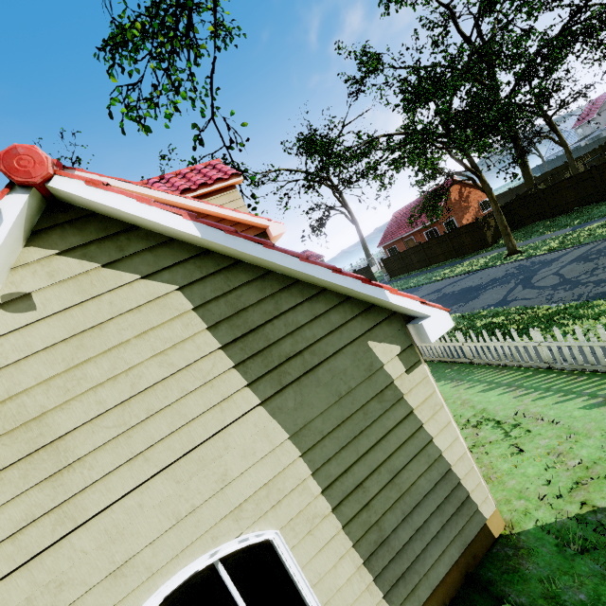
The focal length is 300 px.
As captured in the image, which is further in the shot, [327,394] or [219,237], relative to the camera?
[327,394]

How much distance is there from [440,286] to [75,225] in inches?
843

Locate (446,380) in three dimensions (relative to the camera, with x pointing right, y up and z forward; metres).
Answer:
(4.30, -2.31, 9.09)

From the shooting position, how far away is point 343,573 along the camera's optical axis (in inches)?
135

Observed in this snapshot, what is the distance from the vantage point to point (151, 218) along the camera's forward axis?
2.87 metres

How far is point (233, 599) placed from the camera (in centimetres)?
303

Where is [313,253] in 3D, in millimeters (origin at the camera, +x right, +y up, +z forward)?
(2223, 10146, 61844)

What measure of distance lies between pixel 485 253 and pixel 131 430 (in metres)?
26.0

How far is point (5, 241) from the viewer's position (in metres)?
2.46

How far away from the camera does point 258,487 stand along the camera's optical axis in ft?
10.5

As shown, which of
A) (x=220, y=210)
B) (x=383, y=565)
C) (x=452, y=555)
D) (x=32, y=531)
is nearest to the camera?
(x=32, y=531)

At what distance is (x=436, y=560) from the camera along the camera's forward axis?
3.92m

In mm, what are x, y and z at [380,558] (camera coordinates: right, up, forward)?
(921, -3046, 3617)

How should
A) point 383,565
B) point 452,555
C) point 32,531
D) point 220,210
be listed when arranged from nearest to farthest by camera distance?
point 32,531 → point 383,565 → point 452,555 → point 220,210

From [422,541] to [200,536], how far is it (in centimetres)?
280

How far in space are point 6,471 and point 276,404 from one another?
7.66 ft

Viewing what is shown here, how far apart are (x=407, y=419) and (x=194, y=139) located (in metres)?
11.2

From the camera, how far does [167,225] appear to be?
292 cm

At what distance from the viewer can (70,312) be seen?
2.79 metres

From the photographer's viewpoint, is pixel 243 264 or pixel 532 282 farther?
pixel 532 282

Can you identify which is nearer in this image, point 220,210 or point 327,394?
point 327,394

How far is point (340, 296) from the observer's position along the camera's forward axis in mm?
3881

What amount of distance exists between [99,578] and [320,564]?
7.02 feet
